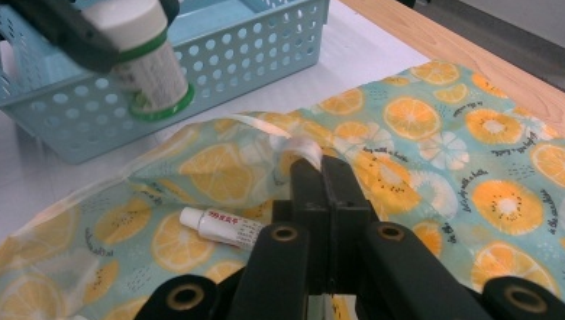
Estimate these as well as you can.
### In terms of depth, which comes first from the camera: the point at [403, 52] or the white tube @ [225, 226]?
The white tube @ [225, 226]

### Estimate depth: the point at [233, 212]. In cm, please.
Roughly 22.7 cm

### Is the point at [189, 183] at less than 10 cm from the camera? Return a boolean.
False

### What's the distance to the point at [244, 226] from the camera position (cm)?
Roughly 21.4 cm

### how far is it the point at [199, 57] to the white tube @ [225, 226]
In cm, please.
Roughly 14.3 cm

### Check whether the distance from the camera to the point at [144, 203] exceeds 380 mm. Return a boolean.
False

